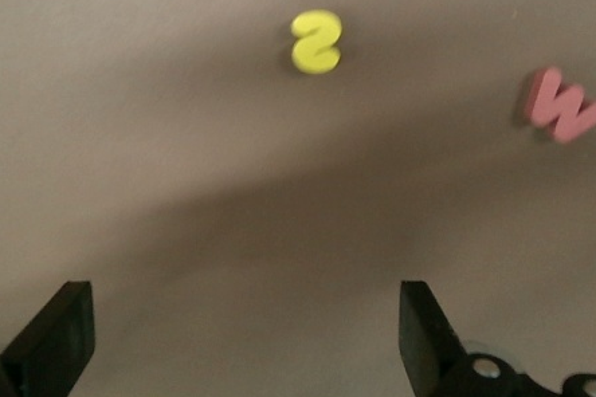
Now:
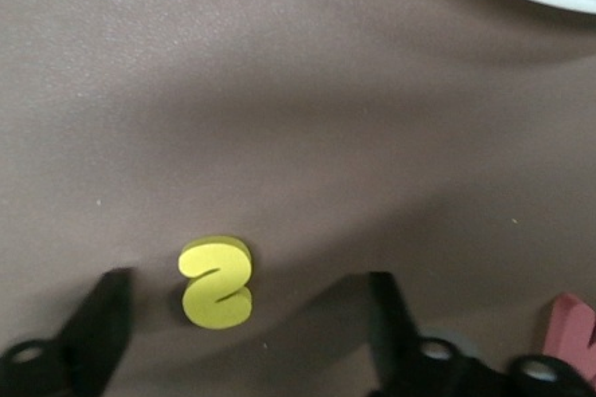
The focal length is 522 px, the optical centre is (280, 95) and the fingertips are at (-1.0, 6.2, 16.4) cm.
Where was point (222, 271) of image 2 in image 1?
[320, 31]
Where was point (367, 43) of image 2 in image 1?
out of view
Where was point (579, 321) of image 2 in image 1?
[550, 80]
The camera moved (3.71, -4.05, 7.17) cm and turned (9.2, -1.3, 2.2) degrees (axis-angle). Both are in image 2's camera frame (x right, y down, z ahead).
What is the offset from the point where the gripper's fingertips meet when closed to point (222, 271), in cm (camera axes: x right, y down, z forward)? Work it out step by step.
Match in image 1: (320, 31)
Lens distortion: small
Corrected for the turn = (320, 31) rotated by (-9.2, 1.3, -2.2) degrees = (331, 113)
Parallax in y = 113 − 271 = -158 px
Pixels from centre = 113 − 95 = 18 px
Depth = (focal length × move down − pixels from centre × move ahead) ÷ parallax = (522 × (-4.05) − 18 × 7.17) ÷ (-158) = (-2114.1 − 129.06) ÷ (-158) = -2243.16 ÷ (-158) = 14.2 cm
Right of the camera = (x − centre x) × depth ÷ focal length = (222 − 280) × 14.2 ÷ 522 = -1.6 cm
Down from the camera = (y − centre y) × depth ÷ focal length = (271 − 95) × 14.2 ÷ 522 = 4.8 cm
Offset = (right, down, depth) − fingertips = (-1.6, 4.8, 14.2) − (-1.0, 6.2, 16.4) = (-0.6, -1.4, -2.2) cm
Between the fingers? maybe
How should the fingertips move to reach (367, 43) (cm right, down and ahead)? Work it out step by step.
Match in image 1: out of view, so can't triangulate
Depth by eye ≈ 14.8 cm
Right of the camera = (x − centre x) × depth ÷ focal length = (367 − 280) × 14.8 ÷ 522 = 2.5 cm
Down from the camera = (y − centre y) × depth ÷ focal length = (43 − 95) × 14.8 ÷ 522 = -1.5 cm
Offset = (right, down, depth) − fingertips = (2.5, -1.5, 14.8) − (-1.0, 6.2, 16.4) = (3.5, -7.7, -1.6) cm
Between the fingers? no
